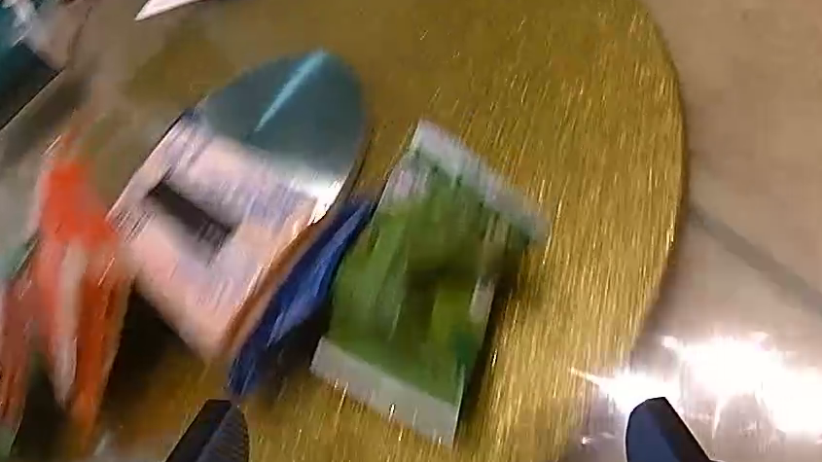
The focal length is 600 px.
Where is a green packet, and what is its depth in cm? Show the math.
Pixel: (419, 284)
Opposite edges: (373, 407), (481, 162)
Apparent size = sqrt((481 - 373)**2 + (407 - 162)**2) = 268 px
True size ~ 6.4 cm
Depth = focal length * true size / apparent size = 600 * 6.4 / 268 = 14.3 cm
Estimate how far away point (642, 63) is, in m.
0.17
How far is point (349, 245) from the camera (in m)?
0.16
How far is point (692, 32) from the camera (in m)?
0.19
